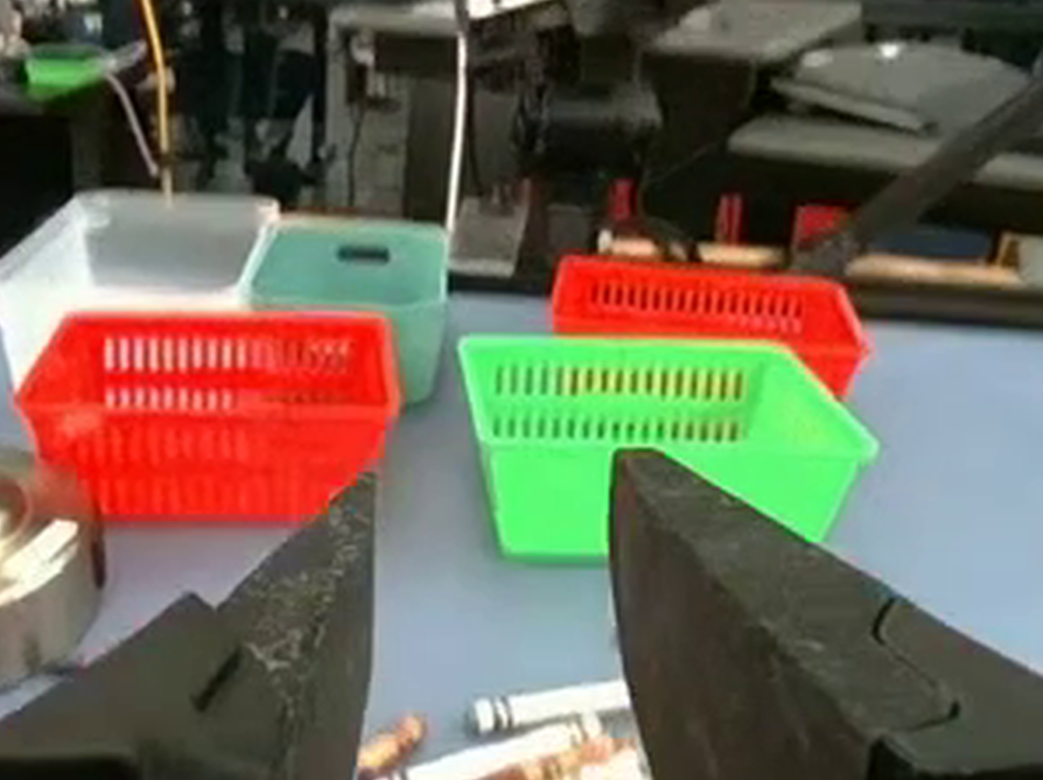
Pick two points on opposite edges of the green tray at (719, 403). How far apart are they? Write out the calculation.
Real size ≈ 14.9 cm
Edge pixels: (481, 447), (876, 447)
Size in pixels = 876 - 481 = 395 px
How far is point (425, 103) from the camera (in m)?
1.170
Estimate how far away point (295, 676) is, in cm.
6.5
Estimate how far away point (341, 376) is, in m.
0.545
